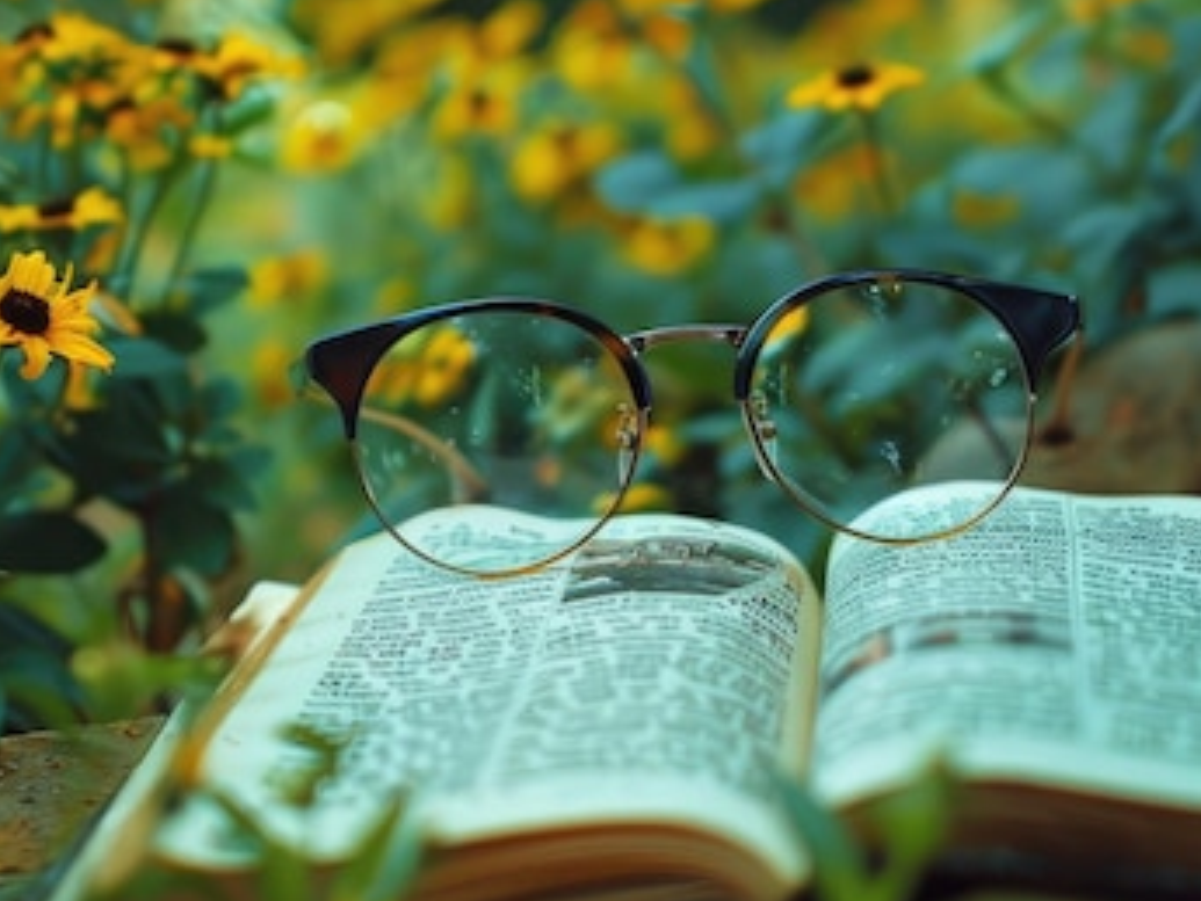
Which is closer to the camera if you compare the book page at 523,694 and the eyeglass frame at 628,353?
The book page.
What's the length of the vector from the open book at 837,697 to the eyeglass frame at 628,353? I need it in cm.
Roughly 11.4 centimeters.
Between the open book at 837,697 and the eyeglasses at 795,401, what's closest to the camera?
The open book.
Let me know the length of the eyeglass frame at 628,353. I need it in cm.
Roughly 14.9 centimeters.
